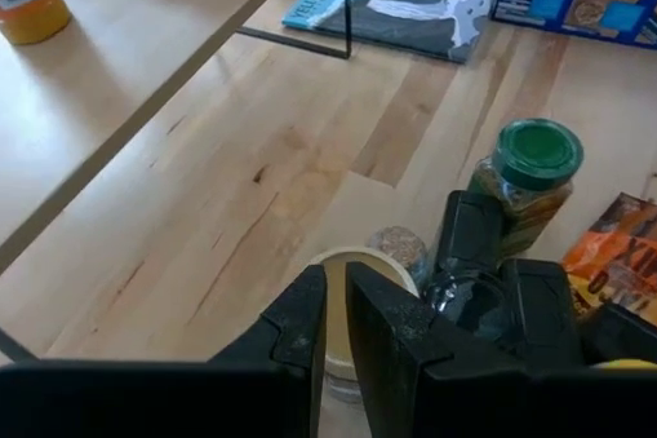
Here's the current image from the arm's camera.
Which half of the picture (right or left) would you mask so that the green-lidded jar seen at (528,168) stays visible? left
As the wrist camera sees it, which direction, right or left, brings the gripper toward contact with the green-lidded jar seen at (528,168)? right
